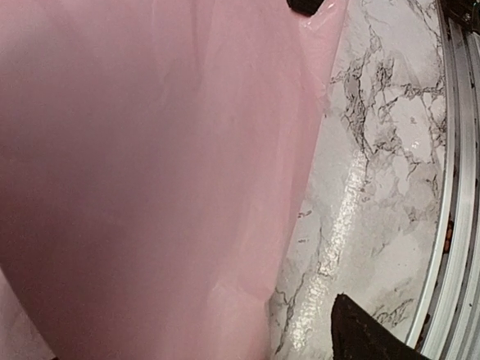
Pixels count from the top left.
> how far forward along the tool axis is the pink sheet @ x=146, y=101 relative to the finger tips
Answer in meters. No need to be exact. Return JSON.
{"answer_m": 0.10}
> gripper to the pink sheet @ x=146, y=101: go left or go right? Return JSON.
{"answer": "left"}
